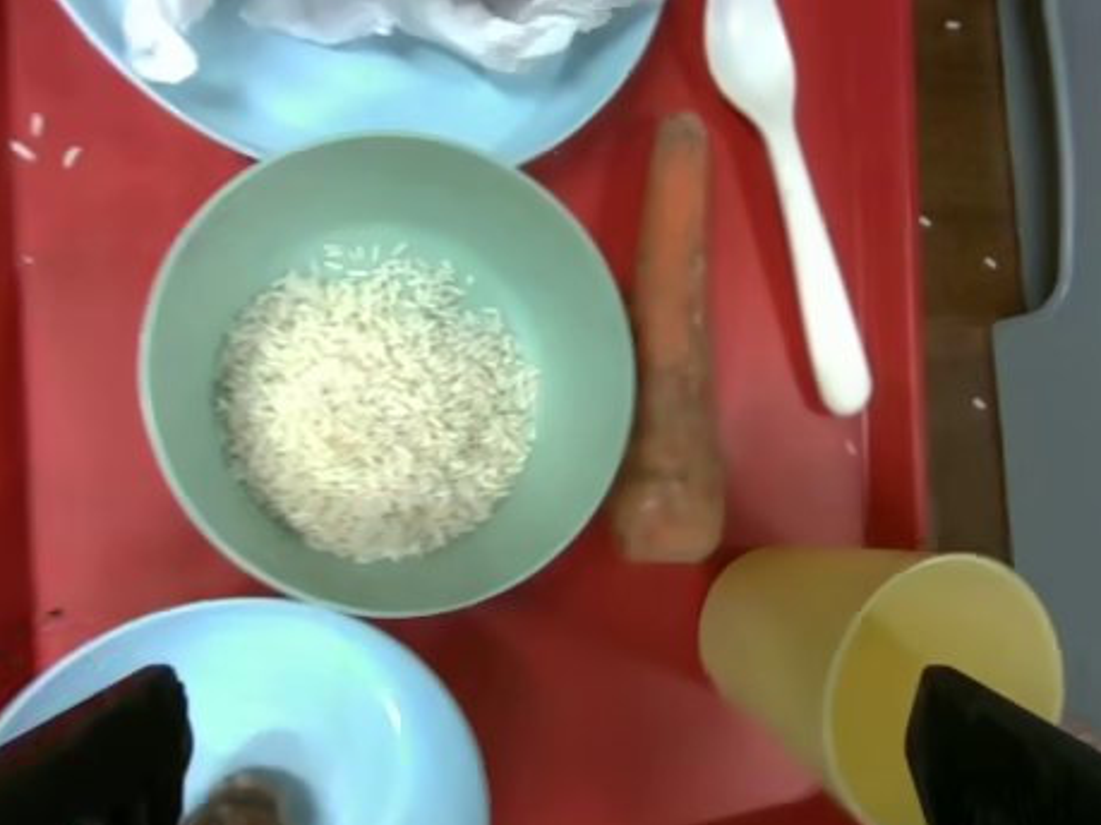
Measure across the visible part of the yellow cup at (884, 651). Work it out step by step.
Actual size ≈ 6.9 cm
Endpoints: (793, 751), (975, 554)
Size in pixels = √((975 − 793)² + (751 − 554)²) = 268 px
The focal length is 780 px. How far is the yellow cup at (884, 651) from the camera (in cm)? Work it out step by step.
Distance = focal length × actual size ÷ size in pixels = 780 × 6.9 ÷ 268 = 20.1 cm
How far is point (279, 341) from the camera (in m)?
0.21
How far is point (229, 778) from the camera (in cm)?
21.4
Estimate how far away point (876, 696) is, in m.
0.22
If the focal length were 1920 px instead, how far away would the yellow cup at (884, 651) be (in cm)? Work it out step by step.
Distance = focal length × actual size ÷ size in pixels = 1920 × 6.9 ÷ 268 = 49.4 cm
